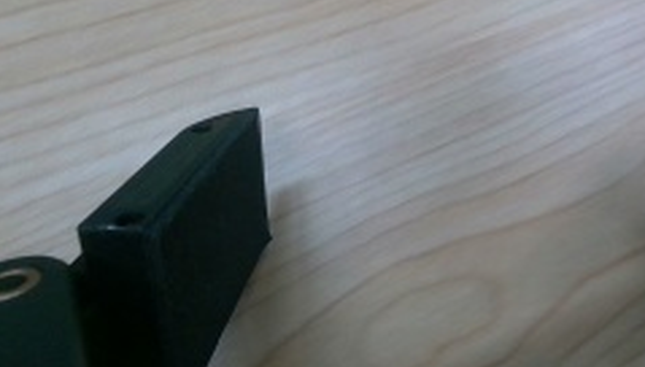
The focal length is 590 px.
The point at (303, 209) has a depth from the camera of 0.107m.
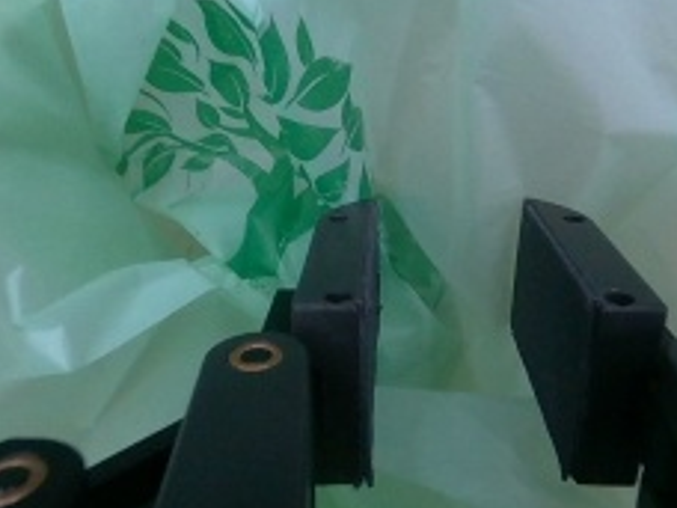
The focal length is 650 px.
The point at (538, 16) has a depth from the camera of 0.079m.
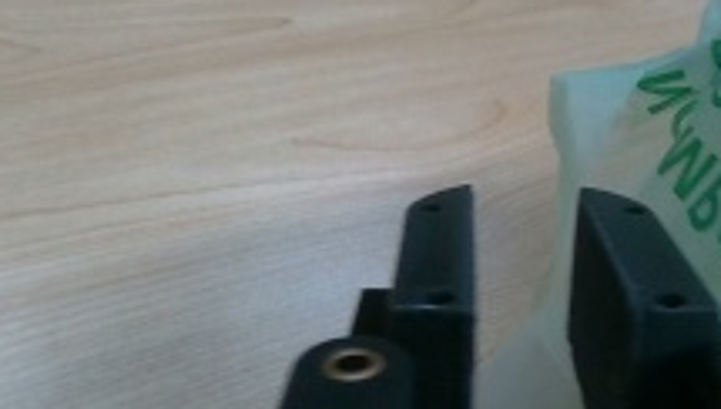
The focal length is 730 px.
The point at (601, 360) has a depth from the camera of 0.082m.
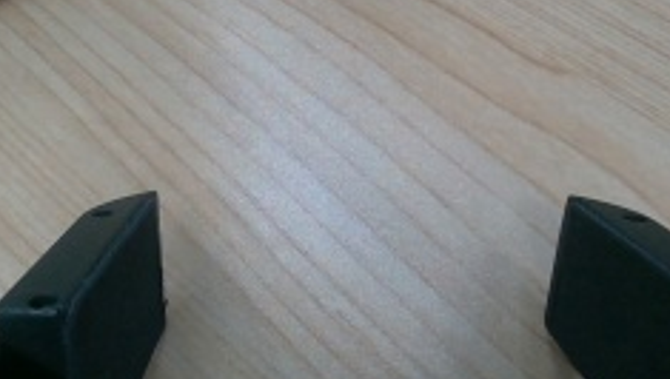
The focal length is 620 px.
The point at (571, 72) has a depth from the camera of 0.137m.
